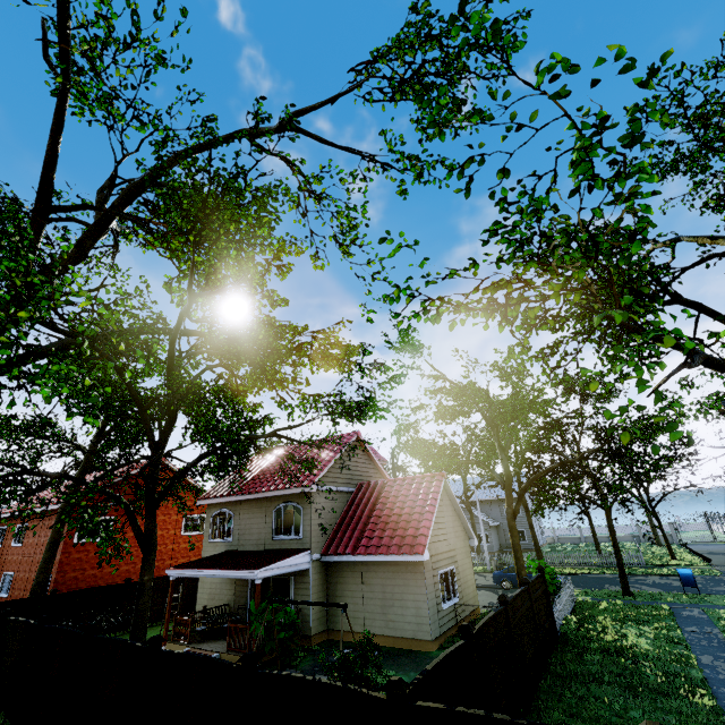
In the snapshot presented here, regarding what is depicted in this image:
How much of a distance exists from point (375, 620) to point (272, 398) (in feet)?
39.5

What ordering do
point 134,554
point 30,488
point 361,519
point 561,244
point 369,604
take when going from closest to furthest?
point 561,244
point 369,604
point 361,519
point 134,554
point 30,488

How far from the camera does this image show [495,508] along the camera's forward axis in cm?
4634

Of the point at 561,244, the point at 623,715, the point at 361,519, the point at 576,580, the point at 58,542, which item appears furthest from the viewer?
the point at 576,580

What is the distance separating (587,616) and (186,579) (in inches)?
856

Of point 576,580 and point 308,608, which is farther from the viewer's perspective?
point 576,580

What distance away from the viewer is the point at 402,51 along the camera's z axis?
12.9 meters

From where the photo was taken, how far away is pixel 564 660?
464 inches

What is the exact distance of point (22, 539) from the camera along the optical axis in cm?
2702

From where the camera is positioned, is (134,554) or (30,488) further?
(30,488)

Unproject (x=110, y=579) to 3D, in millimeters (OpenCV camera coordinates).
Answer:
(-16101, 13858, 23156)

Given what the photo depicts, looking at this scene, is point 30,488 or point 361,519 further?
point 30,488

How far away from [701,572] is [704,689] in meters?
23.3

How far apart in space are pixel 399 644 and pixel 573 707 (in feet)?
22.4

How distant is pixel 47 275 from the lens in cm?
1321

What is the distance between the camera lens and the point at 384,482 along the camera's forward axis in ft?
65.2

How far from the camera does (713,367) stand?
4.79m

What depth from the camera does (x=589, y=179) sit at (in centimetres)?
326

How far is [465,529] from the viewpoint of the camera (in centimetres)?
1948

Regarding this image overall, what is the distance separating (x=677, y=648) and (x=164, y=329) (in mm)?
22325

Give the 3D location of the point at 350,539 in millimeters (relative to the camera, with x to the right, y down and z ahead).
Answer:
(-556, 8283, 16938)

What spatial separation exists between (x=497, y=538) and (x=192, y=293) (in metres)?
47.2

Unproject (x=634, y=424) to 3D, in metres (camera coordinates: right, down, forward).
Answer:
(12.02, 2.72, 16.00)
